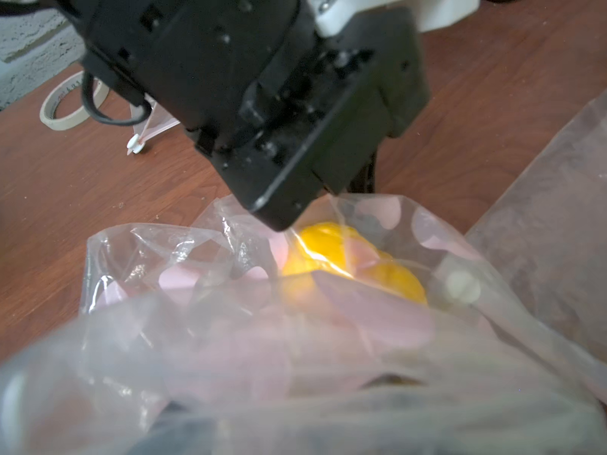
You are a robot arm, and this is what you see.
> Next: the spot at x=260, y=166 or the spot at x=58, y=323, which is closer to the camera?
That would be the spot at x=260, y=166.
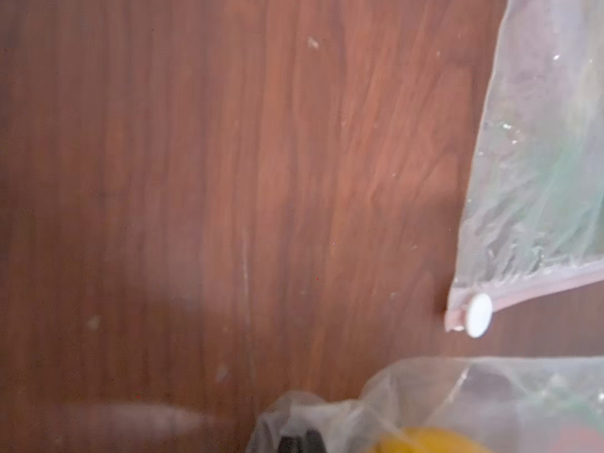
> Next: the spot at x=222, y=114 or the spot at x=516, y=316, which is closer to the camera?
That would be the spot at x=222, y=114.
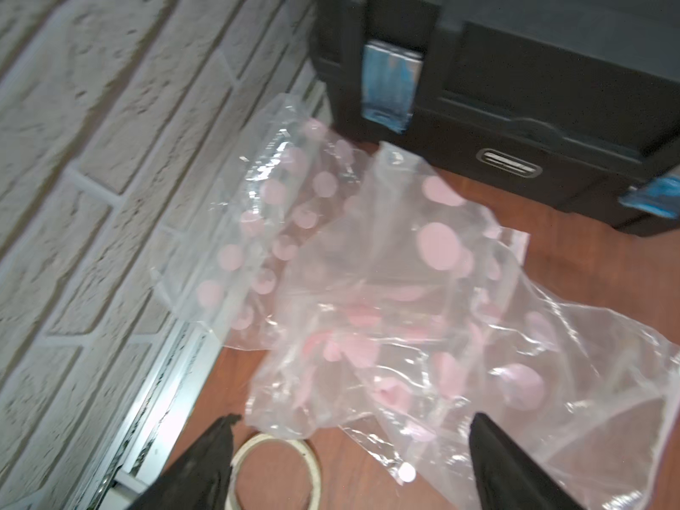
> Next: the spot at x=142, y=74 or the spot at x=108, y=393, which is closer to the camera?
That would be the spot at x=142, y=74.
